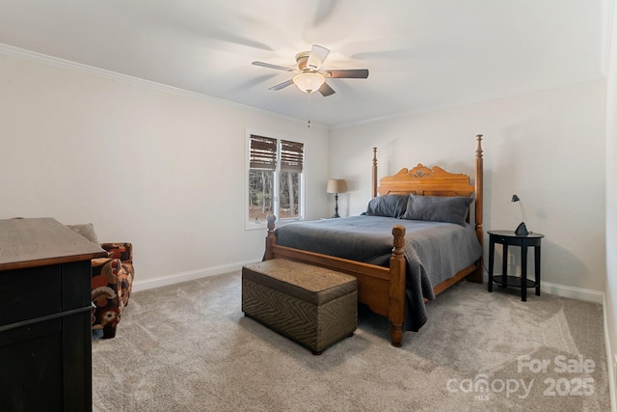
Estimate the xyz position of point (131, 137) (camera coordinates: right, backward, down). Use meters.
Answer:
(-1.98, -3.35, -0.77)

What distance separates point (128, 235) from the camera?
131 inches

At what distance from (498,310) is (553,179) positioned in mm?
1637

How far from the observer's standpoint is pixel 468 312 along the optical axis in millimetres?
2865

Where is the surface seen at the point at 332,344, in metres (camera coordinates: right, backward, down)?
(0.18, -2.21, 1.03)

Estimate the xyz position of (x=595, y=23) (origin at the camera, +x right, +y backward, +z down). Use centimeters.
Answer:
(208, -217, -132)

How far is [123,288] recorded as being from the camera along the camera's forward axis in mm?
2521

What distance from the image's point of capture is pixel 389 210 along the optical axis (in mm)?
4207

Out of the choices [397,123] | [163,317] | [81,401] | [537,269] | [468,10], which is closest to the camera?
[81,401]

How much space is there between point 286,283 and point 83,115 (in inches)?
107

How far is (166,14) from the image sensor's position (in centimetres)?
214

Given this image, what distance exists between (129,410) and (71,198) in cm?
231

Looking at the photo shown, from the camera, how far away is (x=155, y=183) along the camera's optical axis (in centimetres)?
354

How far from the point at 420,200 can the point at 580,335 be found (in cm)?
204

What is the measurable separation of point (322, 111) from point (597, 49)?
307cm

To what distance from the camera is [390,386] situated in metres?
1.77

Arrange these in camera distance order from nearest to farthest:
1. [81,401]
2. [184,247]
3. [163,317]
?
[81,401]
[163,317]
[184,247]

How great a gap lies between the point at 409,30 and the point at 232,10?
4.33 ft

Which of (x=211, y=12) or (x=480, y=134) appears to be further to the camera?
(x=480, y=134)

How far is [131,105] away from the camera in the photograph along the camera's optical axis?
3.34m

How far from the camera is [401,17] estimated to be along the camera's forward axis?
7.02 feet

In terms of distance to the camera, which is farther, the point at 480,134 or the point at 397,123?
the point at 397,123
